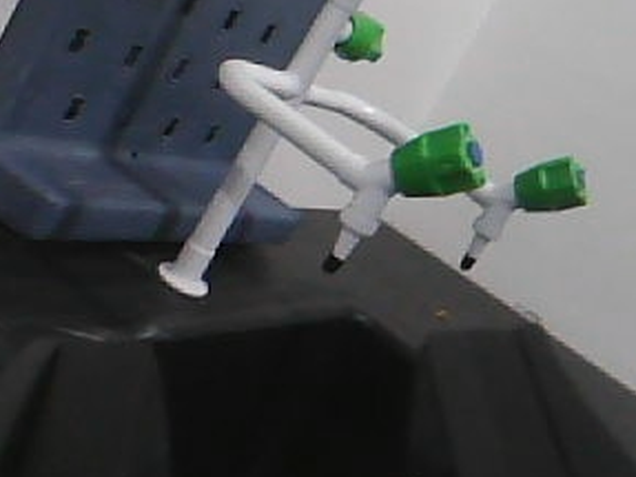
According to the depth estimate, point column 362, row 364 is 1051 mm from the camera.
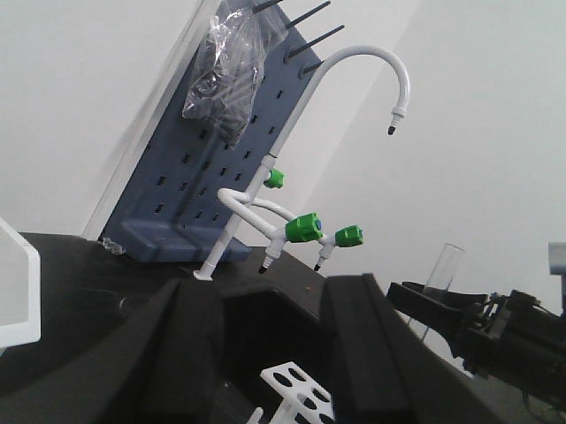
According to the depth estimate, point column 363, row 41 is 1241 mm from the camera.
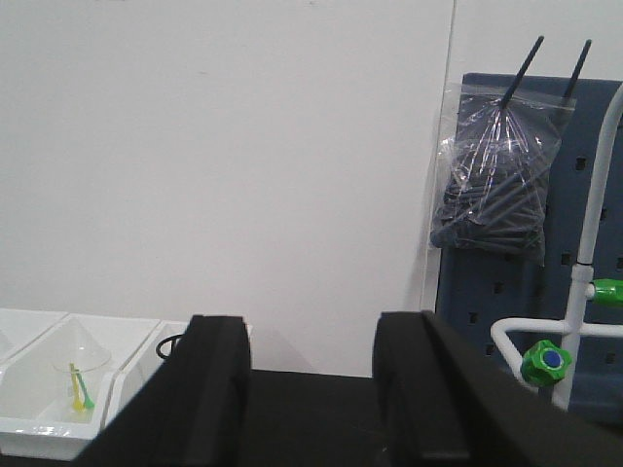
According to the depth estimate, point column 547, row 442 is 66 mm from the camera.
